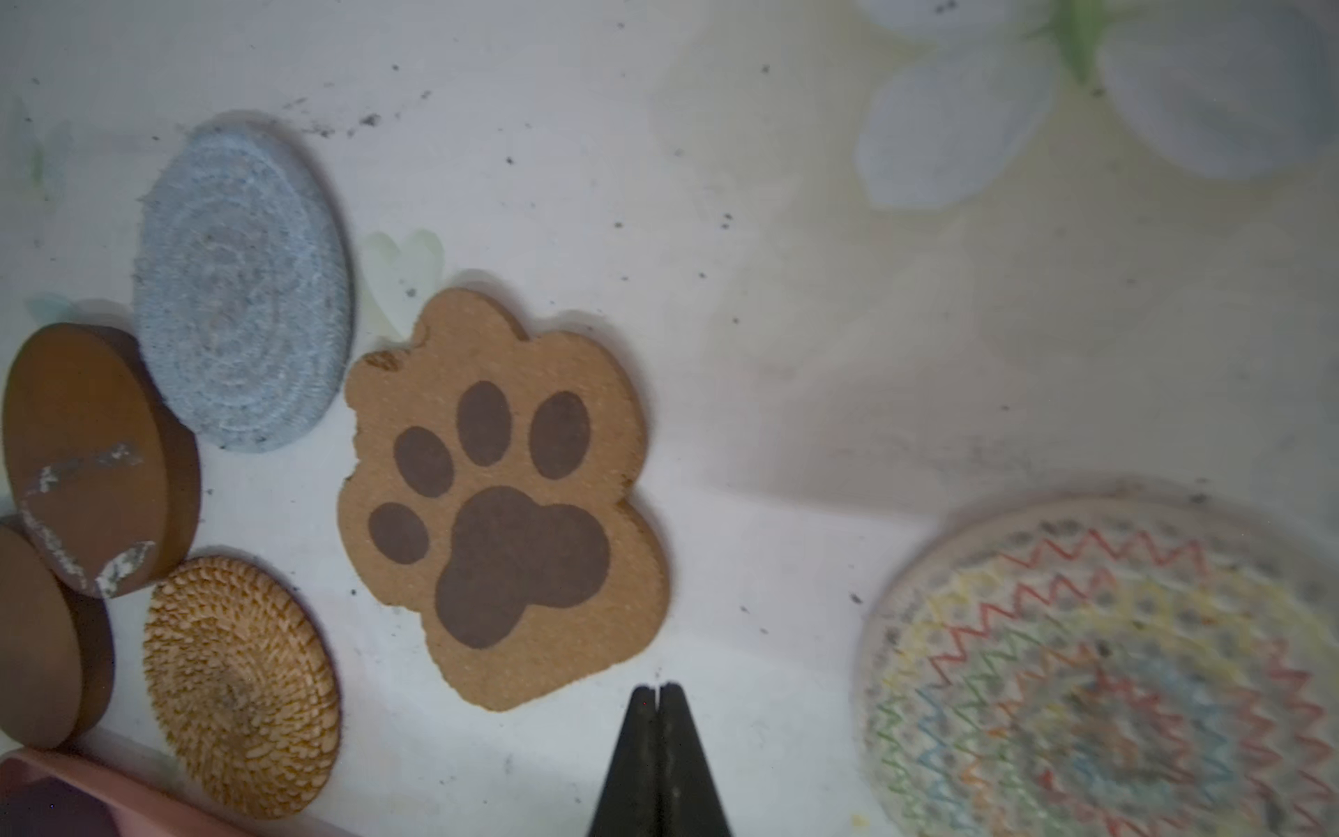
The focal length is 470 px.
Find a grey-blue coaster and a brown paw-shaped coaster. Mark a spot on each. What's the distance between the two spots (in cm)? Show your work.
Grey-blue coaster: at (244, 309), depth ≈ 17.0 cm
Brown paw-shaped coaster: at (495, 533), depth ≈ 15.0 cm
Offset across the image ≈ 12.2 cm
Depth offset = 17.0 - 15.0 = 2.0 cm
Total distance = sqrt(offset across the image^2 + depth offset^2) = sqrt(12.2^2 + 2.0^2) = 12.4 cm
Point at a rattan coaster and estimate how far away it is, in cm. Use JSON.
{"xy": [244, 695], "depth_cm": 19.4}
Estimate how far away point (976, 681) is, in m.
0.116
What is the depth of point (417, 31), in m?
0.145
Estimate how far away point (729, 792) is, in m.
0.142
